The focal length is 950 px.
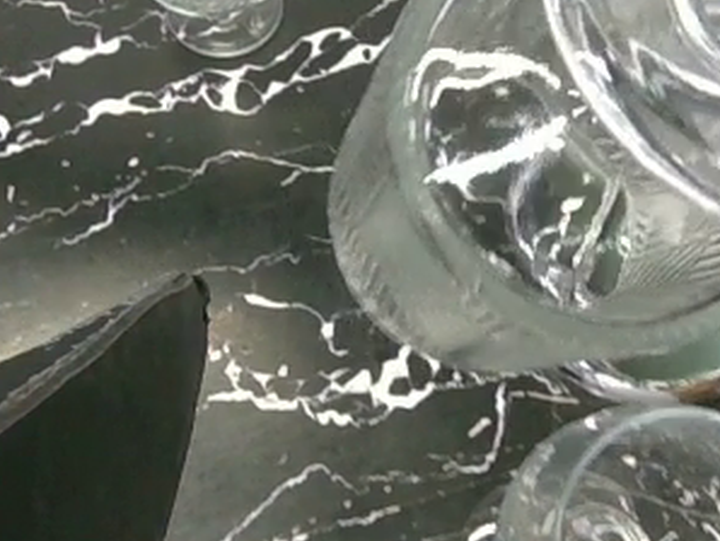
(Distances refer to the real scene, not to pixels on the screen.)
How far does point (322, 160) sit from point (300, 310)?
73 millimetres

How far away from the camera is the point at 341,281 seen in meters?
0.432

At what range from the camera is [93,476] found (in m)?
0.114

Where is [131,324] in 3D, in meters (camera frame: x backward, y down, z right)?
(-0.124, 0.006, -0.028)

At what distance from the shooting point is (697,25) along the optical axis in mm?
94

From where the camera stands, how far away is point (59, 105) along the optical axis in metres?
0.461

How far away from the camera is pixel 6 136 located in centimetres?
45.7

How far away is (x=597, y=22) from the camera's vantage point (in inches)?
3.70

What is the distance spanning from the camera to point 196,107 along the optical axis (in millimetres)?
459

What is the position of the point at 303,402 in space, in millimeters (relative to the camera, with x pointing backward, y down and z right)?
(-417, 55, -23)

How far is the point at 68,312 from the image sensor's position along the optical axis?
16.96 inches

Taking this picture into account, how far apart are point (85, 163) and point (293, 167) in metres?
0.094

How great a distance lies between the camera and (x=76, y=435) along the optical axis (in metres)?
0.109

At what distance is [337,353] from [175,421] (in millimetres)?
283

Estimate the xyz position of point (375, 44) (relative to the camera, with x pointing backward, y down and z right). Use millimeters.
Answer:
(-468, -113, 8)

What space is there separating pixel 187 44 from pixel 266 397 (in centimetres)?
17.6

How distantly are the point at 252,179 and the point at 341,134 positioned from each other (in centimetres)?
4.7
